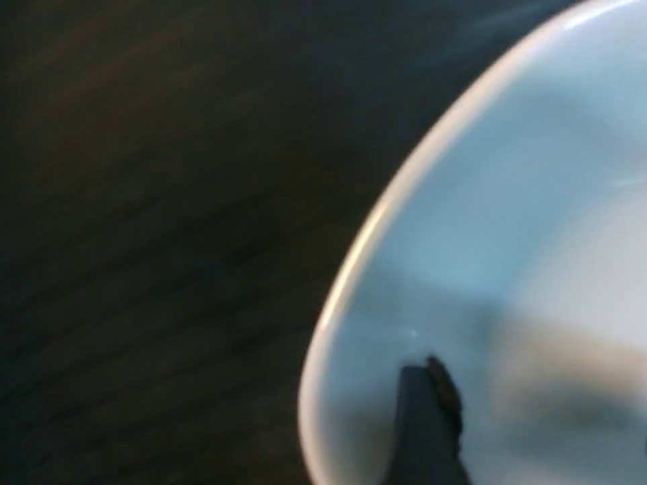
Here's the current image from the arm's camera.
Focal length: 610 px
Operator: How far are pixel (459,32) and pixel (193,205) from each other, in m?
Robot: 0.084 m
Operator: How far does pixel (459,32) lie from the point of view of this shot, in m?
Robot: That's 0.149 m.
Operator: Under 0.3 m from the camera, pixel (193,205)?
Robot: Yes
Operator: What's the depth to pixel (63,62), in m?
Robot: I'd say 0.180 m.
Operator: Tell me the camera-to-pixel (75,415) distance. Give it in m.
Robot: 0.194 m.
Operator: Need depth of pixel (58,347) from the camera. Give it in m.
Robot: It's about 0.193 m away.
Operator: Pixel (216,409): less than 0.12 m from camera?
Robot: No
